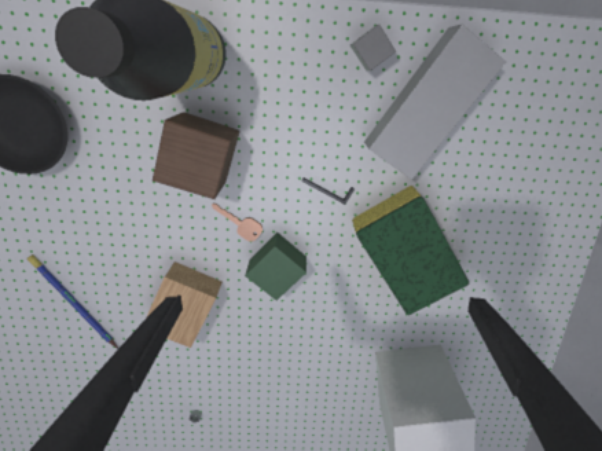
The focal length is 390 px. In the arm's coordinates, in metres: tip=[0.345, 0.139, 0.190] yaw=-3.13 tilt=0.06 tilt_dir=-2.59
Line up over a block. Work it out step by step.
Block: at (373, 48)
Spot straight below the gripper: (312, 152)
Error right in the picture ≈ 0.049 m
Error up in the picture ≈ 0.089 m
Picture right, in the arm's axes = (cos(yaw), sin(yaw)) = (cos(-3.13), sin(-3.13)) = (-1.000, -0.012)
Picture up, in the arm's axes = (-sin(yaw), cos(yaw)) = (0.012, -1.000)
Move = error right · picture right + error up · picture up = 0.049 · (-1.000, -0.012) + 0.089 · (0.012, -1.000) = (-0.048, -0.090) m
Goal = tip + move = (0.345, 0.139) + (-0.048, -0.090) = (0.297, 0.049) m
Length of the move = √((-0.048)² + (-0.090)²) = 0.102 m
Lined up already (within 0.02 m)? 0.102 ≥ 0.02, so no
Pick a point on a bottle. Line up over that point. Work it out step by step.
Bottle: at (142, 47)
Spot straight below the gripper: (312, 152)
Error right in the picture ≈ -0.088 m
Error up in the picture ≈ 0.088 m
Picture right, in the arm's axes = (cos(yaw), sin(yaw)) = (cos(-3.13), sin(-3.13)) = (-1.000, -0.012)
Picture up, in the arm's axes = (-sin(yaw), cos(yaw)) = (0.012, -1.000)
Move = error right · picture right + error up · picture up = -0.088 · (-1.000, -0.012) + 0.088 · (0.012, -1.000) = (0.089, -0.087) m
Goal = tip + move = (0.345, 0.139) + (0.089, -0.087) = (0.434, 0.052) m
Length of the move = √(0.089² + (-0.087)²) = 0.124 m
Lined up already (within 0.02 m)? 0.124 ≥ 0.02, so no
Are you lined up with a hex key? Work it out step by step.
Hex key: at (329, 193)
Spot straight below the gripper: (312, 152)
Error right in the picture ≈ 0.015 m
Error up in the picture ≈ -0.039 m
Picture right, in the arm's axes = (cos(yaw), sin(yaw)) = (cos(-3.13), sin(-3.13)) = (-1.000, -0.012)
Picture up, in the arm's axes = (-sin(yaw), cos(yaw)) = (0.012, -1.000)
Move = error right · picture right + error up · picture up = 0.015 · (-1.000, -0.012) + (-0.039) · (0.012, -1.000) = (-0.015, 0.039) m
Goal = tip + move = (0.345, 0.139) + (-0.015, 0.039) = (0.330, 0.178) m
Length of the move = √((-0.015)² + 0.039²) = 0.042 m
Lined up (within 0.02 m)? 0.042 ≥ 0.02, so no
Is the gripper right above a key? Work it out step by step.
Key: at (243, 224)
Spot straight below the gripper: (312, 152)
Error right in the picture ≈ -0.070 m
Error up in the picture ≈ -0.070 m
Picture right, in the arm's axes = (cos(yaw), sin(yaw)) = (cos(-3.13), sin(-3.13)) = (-1.000, -0.012)
Picture up, in the arm's axes = (-sin(yaw), cos(yaw)) = (0.012, -1.000)
Move = error right · picture right + error up · picture up = -0.070 · (-1.000, -0.012) + (-0.070) · (0.012, -1.000) = (0.069, 0.071) m
Goal = tip + move = (0.345, 0.139) + (0.069, 0.071) = (0.414, 0.210) m
Length of the move = √(0.069² + 0.071²) = 0.099 m
Lined up (within 0.02 m)? 0.099 ≥ 0.02, so no
